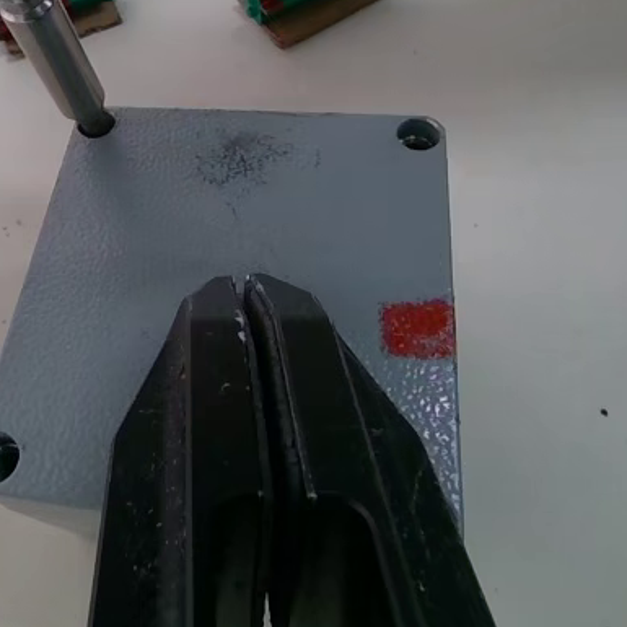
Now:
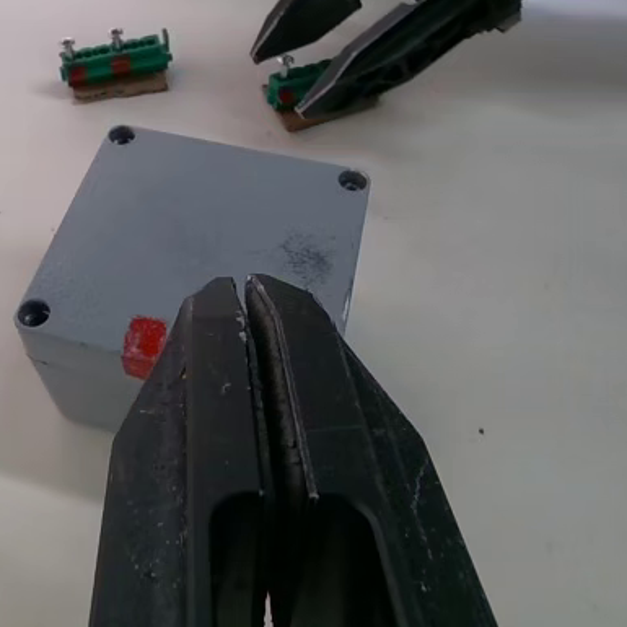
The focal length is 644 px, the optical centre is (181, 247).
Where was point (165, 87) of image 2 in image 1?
[117, 19]
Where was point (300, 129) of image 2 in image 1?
[296, 43]
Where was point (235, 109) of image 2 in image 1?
[210, 33]
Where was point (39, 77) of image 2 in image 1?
out of view
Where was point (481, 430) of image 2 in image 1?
[602, 407]
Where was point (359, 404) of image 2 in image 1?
on the gripper
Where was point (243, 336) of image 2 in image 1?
on the gripper
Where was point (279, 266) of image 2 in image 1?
[320, 264]
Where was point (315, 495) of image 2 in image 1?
on the gripper
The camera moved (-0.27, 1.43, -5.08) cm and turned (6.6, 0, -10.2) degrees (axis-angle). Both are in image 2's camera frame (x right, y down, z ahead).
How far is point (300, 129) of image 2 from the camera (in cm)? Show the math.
Same point in image 1: (296, 43)
Lens distortion: small
Corrected for the turn = (296, 43) rotated by (-6.6, 0, 10.2) degrees = (320, 144)
Shift in x = 320 − 300 = 20 px
Pixels from centre = 320 − 181 = 139 px
Depth = (focal length × move right − pixels from centre × move ahead) / shift = (644 × (-0.27) − 139 × (-5.08)) / 20 = (-173.88 − (-706.12)) / 20 = 532.24 / 20 = 26.6 cm
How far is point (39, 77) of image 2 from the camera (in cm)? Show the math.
Same point in image 1: out of view, so can't triangulate
Depth ≈ 28.7 cm
